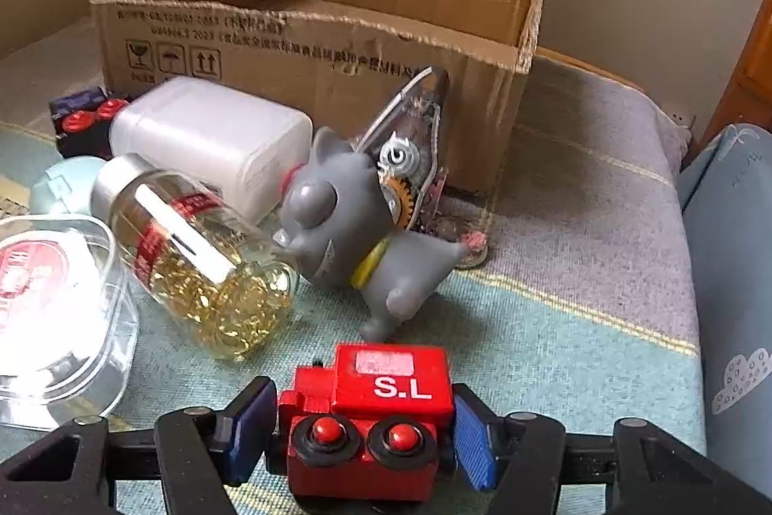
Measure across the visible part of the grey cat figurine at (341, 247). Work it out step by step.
Actual size ≈ 4.0 cm
Edges: (310, 282), (386, 201)
Apparent size = √((386 − 310)² + (282 − 201)²) = 111 px
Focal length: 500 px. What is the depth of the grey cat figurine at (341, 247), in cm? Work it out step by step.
Depth = focal length × actual size / apparent size = 500 × 4.0 / 111 = 18.0 cm
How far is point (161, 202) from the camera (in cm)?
17.0
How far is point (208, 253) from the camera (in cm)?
16.3
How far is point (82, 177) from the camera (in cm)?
20.9
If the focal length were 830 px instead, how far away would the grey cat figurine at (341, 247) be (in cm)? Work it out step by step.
Depth = focal length × actual size / apparent size = 830 × 4.0 / 111 = 29.9 cm
